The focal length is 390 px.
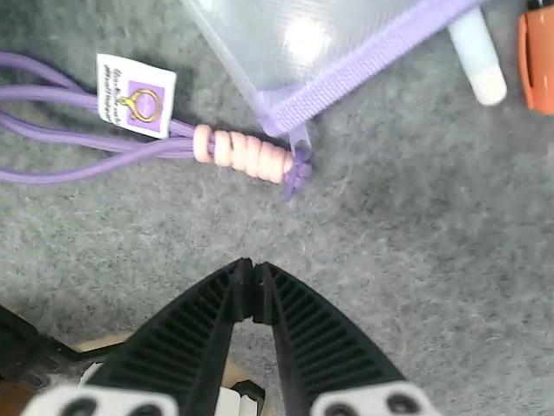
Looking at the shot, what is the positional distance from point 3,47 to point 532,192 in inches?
9.37

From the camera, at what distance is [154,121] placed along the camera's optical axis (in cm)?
16.1

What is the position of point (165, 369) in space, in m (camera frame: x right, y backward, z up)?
(-0.023, -0.084, -0.034)

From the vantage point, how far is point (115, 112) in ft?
0.53

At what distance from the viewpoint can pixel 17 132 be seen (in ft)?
0.55

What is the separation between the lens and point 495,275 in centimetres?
19.8

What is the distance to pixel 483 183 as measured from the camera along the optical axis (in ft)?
0.59

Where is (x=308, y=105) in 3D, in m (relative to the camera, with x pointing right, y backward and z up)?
(0.013, -0.155, 0.040)

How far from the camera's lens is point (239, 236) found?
0.19 meters

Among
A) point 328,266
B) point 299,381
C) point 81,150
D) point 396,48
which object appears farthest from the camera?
point 328,266

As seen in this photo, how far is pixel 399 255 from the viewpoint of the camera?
0.19 metres

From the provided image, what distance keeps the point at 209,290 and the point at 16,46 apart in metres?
0.13

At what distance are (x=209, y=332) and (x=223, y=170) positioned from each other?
96 millimetres

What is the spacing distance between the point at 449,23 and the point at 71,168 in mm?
170

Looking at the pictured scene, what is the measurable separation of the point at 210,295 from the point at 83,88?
0.11 meters

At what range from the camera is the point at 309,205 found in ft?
0.61

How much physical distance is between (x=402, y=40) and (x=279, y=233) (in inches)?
3.87

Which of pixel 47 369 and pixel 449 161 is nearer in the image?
pixel 449 161

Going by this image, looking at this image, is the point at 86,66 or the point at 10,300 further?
the point at 10,300

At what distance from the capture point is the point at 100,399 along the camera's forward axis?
71 mm

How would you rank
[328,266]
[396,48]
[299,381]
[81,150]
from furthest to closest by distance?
[328,266] > [81,150] > [396,48] > [299,381]

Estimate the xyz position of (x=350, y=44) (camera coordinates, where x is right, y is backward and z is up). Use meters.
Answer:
(0.030, -0.159, 0.066)
